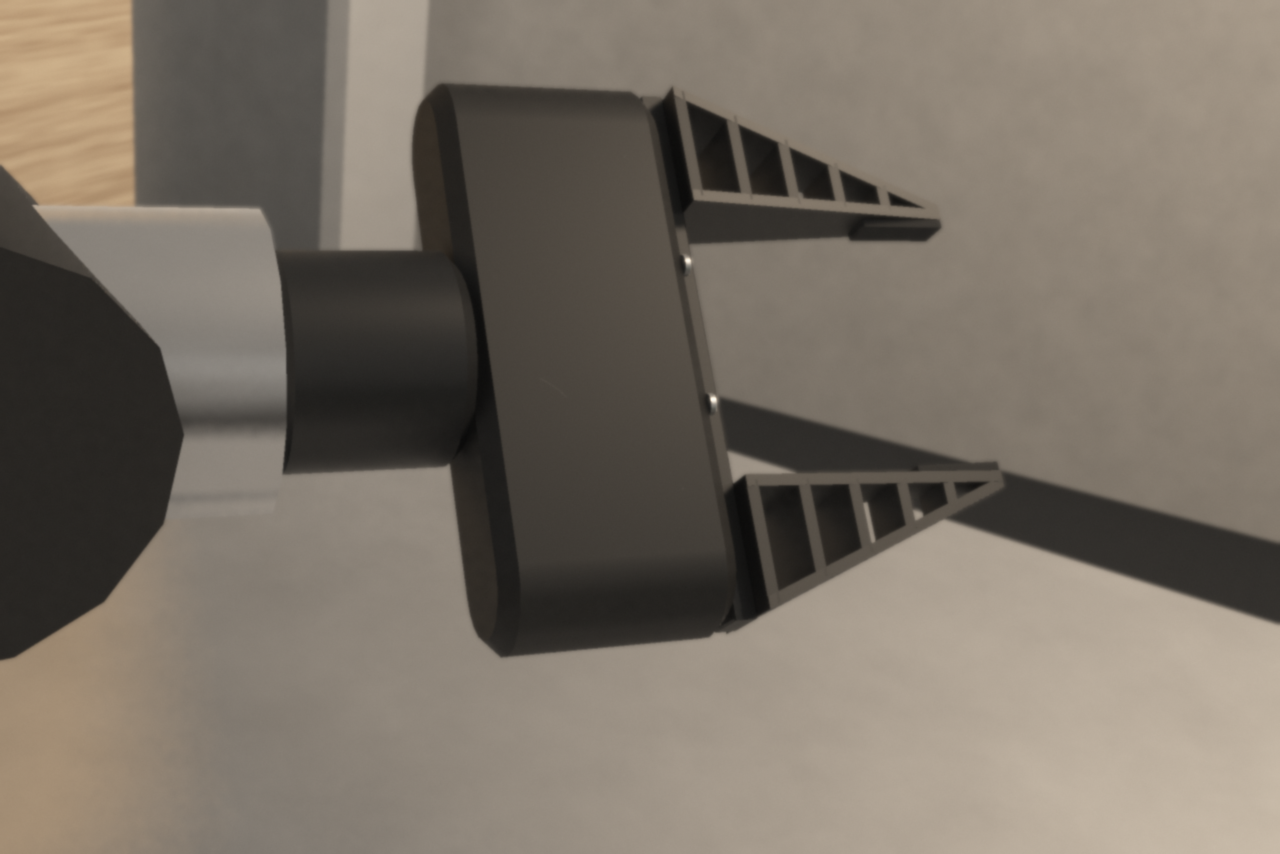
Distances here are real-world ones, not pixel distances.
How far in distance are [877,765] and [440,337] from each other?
327 millimetres

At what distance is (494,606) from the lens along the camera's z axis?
1.063ft

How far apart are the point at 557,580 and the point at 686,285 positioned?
0.274 ft

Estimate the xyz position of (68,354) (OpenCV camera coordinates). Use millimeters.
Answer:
(-100, -13, 277)

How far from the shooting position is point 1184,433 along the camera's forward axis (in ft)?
7.353

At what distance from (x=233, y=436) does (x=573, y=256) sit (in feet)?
0.287

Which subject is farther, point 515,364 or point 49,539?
point 515,364

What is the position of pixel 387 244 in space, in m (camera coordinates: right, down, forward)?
(-0.382, -0.276, 2.398)

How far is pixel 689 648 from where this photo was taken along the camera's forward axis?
2.116ft

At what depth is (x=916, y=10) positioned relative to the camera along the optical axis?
216.8 cm

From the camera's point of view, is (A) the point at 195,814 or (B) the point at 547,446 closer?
(B) the point at 547,446

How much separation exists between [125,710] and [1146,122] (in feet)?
6.039

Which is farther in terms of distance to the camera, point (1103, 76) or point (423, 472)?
point (1103, 76)

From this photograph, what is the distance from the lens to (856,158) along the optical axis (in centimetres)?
227.1

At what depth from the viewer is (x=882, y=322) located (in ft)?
7.695

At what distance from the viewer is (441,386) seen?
0.324 m

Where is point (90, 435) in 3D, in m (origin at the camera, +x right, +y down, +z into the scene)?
(-0.099, 0.002, 0.286)

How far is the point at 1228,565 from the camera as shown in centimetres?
216.4

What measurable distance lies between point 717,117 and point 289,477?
1.347ft

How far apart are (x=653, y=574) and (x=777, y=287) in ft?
6.823

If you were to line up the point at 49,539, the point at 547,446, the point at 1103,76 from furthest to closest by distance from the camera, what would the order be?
1. the point at 1103,76
2. the point at 547,446
3. the point at 49,539

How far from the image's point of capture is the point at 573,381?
339mm

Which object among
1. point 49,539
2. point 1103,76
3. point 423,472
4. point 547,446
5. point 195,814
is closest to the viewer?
point 49,539
